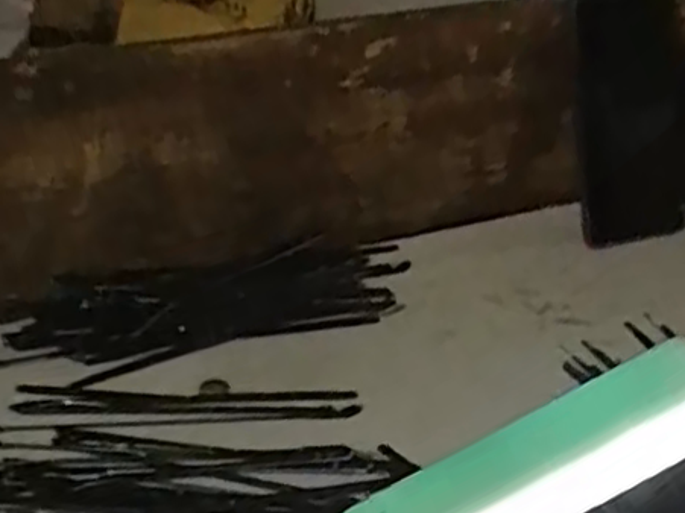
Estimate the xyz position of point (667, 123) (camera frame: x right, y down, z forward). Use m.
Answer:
(0.237, -0.097, 0.670)

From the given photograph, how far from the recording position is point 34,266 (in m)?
0.557

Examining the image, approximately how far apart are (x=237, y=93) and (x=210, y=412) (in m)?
0.198

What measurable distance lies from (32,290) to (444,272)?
0.264 metres

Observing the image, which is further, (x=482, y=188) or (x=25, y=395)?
(x=482, y=188)

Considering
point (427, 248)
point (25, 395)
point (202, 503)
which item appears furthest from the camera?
point (427, 248)

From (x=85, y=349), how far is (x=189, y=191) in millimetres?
123

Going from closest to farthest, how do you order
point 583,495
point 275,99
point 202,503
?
point 583,495 → point 202,503 → point 275,99

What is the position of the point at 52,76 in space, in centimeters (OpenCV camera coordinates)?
(-17.2, -10.7, 53.8)

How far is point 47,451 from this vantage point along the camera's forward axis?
464mm

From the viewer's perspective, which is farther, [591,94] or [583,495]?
[591,94]

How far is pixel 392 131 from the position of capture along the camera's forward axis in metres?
0.609

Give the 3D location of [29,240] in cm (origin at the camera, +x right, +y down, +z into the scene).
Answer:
(-19.1, -1.0, 54.9)

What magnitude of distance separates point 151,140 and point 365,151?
0.467 feet

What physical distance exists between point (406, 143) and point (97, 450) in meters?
0.289

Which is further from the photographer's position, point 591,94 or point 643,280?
point 591,94

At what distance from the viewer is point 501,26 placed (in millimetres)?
602

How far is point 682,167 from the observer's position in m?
0.663

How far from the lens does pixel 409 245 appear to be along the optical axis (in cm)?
63.4

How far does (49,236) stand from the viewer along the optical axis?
0.551 meters

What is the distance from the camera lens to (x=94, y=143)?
1.759 ft

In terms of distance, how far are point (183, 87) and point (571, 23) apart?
0.881 ft

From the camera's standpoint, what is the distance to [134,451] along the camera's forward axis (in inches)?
18.18
